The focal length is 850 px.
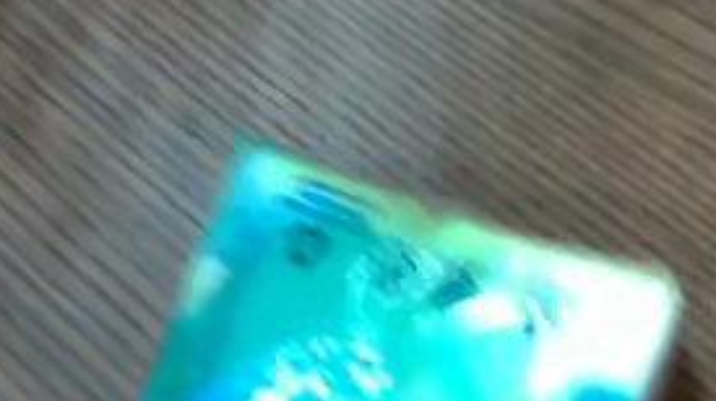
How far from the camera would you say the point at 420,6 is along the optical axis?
0.425ft

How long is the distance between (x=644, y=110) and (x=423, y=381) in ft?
0.19

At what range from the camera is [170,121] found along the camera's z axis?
0.431ft

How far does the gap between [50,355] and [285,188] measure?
0.170ft

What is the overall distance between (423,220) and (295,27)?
5.4 cm

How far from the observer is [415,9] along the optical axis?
5.10 inches

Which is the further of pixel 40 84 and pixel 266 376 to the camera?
pixel 40 84

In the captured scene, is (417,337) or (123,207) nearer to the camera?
(417,337)

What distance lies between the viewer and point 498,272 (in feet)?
0.28

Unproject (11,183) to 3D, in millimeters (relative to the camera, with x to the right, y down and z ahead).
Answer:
(-50, -2, 133)

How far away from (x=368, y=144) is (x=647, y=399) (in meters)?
0.06

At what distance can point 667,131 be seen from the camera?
0.380 feet

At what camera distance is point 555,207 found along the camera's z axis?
0.12 metres

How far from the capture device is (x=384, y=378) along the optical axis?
0.268 ft

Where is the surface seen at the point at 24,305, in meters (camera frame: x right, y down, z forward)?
(-0.046, 0.015, 0.126)

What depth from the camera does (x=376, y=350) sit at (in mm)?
83

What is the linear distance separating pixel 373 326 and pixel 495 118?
48 millimetres

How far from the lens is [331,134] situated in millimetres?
126

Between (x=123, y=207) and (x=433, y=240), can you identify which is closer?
(x=433, y=240)

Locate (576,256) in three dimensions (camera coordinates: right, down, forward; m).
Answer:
(0.022, 0.006, 0.084)

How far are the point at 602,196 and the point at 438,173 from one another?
0.02 m
